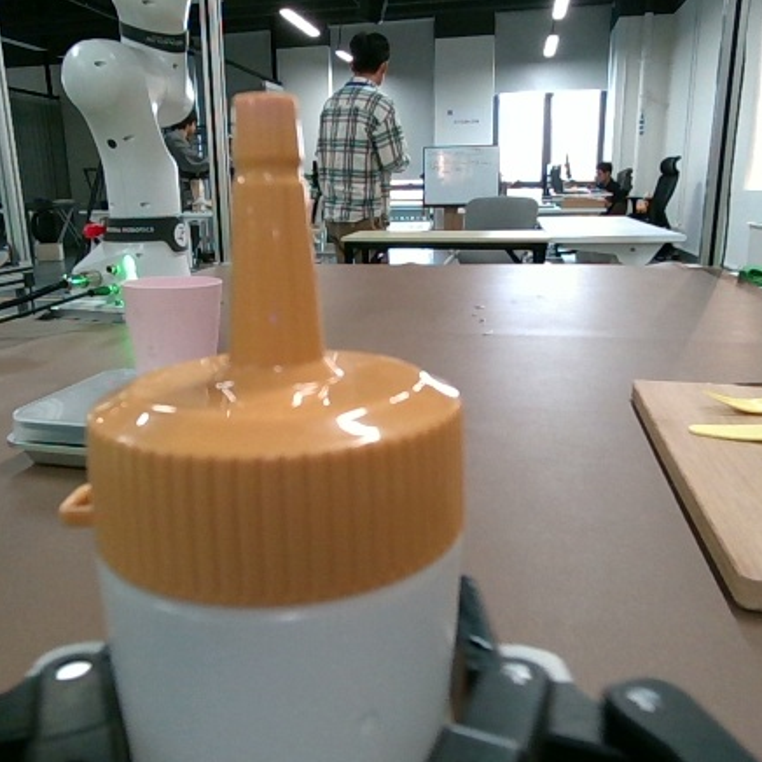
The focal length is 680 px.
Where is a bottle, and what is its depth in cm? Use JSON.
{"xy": [273, 491], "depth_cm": 7.7}
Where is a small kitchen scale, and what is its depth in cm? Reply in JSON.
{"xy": [48, 434], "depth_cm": 46.6}
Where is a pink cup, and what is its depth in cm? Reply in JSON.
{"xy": [172, 308], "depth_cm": 48.7}
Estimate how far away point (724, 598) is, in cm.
31.5
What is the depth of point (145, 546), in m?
0.08
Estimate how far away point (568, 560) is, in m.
0.35
